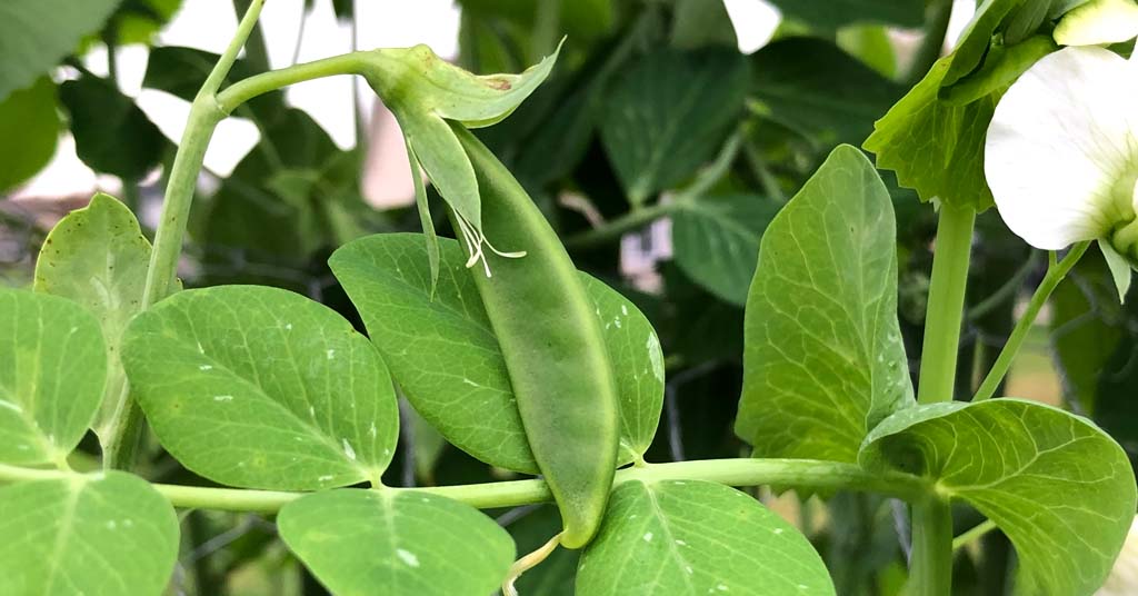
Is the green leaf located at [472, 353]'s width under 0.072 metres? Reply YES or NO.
YES

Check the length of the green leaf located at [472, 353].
0.05 metres

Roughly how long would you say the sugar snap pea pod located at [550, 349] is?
0.06 metres

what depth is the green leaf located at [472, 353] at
0.21 metres

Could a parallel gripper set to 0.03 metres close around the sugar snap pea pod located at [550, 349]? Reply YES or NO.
YES

